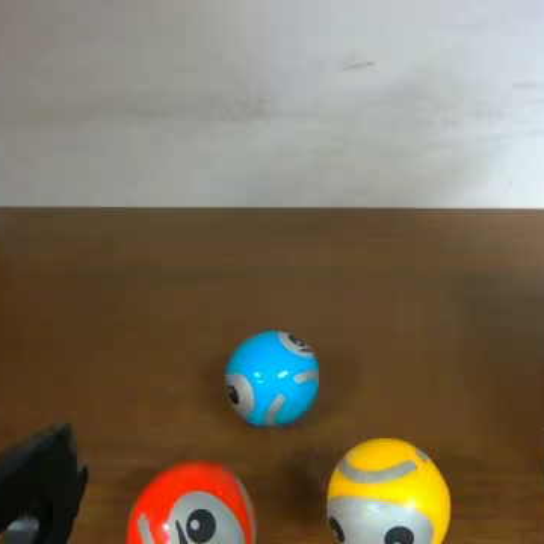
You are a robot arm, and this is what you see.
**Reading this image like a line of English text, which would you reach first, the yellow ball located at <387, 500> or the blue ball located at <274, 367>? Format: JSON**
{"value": "the blue ball"}

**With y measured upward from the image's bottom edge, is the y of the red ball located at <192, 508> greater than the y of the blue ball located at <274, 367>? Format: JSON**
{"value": "no"}

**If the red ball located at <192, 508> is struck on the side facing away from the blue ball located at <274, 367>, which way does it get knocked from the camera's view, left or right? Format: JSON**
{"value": "right"}

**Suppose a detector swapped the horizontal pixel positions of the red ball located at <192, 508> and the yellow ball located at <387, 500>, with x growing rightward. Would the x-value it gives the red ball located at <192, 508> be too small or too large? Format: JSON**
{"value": "too large"}

